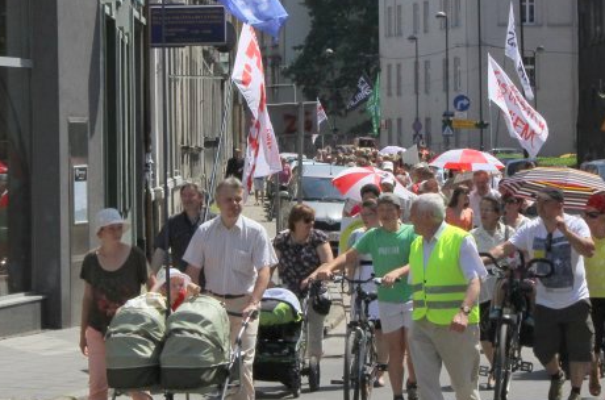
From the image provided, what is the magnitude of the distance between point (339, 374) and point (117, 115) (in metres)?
7.79

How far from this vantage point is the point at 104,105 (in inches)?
800

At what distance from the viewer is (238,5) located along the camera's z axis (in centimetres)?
1792

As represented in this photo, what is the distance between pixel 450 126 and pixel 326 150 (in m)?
7.20

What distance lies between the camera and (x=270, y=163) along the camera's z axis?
65.3 feet

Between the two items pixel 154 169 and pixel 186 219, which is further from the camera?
pixel 154 169

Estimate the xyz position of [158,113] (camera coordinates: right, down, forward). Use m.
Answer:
(-2.70, -1.61, 30.33)

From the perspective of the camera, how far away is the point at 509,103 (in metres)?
28.2

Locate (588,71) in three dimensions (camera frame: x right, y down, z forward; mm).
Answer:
(12009, -5386, 67497)

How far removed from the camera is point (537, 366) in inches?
624

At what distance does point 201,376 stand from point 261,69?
32.0ft

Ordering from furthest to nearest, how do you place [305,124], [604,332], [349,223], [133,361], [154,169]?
[154,169], [305,124], [349,223], [604,332], [133,361]

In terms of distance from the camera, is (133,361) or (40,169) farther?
(40,169)

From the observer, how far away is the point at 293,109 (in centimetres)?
2297

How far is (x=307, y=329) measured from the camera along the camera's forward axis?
46.8 ft

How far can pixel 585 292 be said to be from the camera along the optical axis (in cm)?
1263

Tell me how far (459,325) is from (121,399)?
4.80 m

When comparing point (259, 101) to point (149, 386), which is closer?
point (149, 386)

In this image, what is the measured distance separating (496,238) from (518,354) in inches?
62.6

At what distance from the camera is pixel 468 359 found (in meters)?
10.2

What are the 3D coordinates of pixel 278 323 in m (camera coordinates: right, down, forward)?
(-0.20, 1.03, 13.53)

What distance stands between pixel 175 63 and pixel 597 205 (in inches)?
878

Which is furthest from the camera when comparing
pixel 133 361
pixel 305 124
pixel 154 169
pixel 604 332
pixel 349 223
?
pixel 154 169
